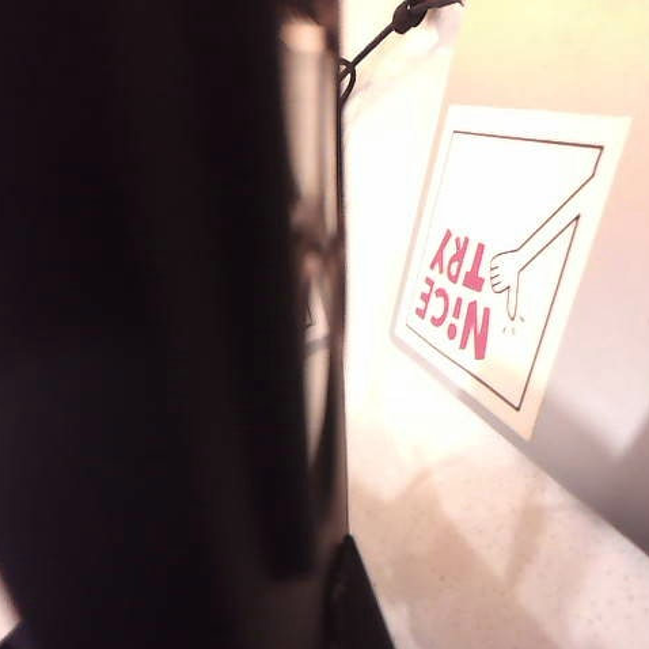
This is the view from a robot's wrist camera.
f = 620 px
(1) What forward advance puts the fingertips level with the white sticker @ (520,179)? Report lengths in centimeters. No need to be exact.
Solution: 12
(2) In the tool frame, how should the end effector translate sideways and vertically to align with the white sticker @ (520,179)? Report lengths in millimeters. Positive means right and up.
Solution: 52, 20
